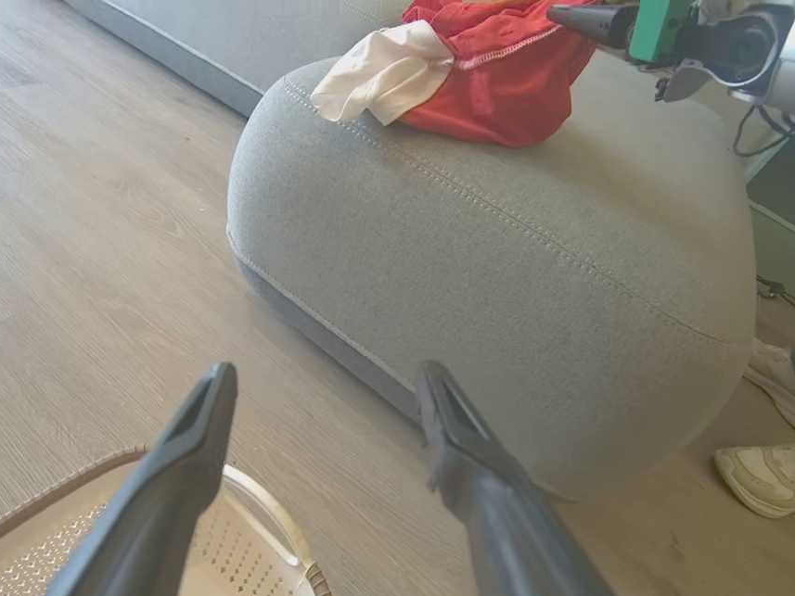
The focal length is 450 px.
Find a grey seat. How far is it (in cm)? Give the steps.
Location: (492, 259)
Endpoints: (260, 102), (746, 362)
Apparent size = sqrt((746 - 260)^2 + (362 - 102)^2) = 551 px
True size: about 53.1 cm
Depth = focal length * true size / apparent size = 450 * 53.1 / 551 = 43.4 cm
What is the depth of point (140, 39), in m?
1.130
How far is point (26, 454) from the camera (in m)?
0.480
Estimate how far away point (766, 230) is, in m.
1.296
